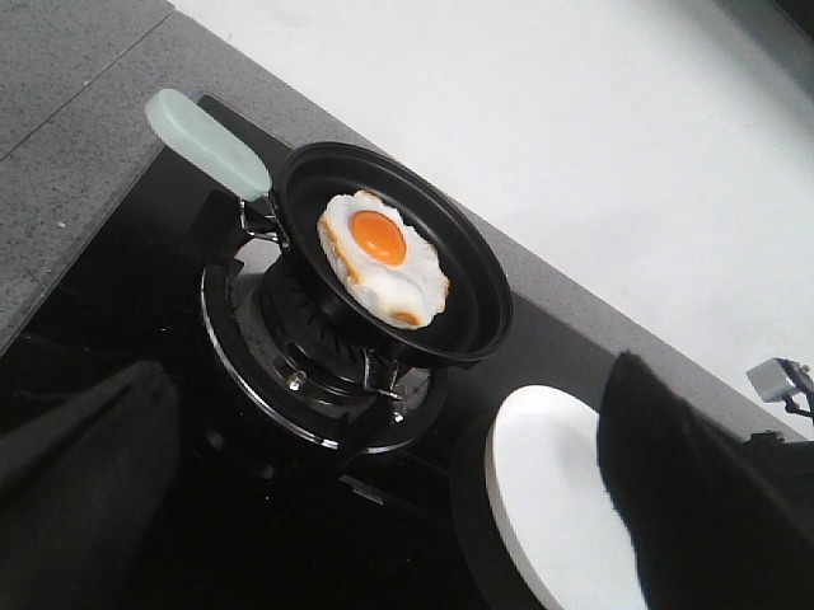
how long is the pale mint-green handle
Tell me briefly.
63 millimetres or so.
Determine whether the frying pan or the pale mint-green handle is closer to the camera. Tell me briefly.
The pale mint-green handle is closer.
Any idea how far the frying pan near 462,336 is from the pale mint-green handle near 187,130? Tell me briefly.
That's roughly 196 millimetres.
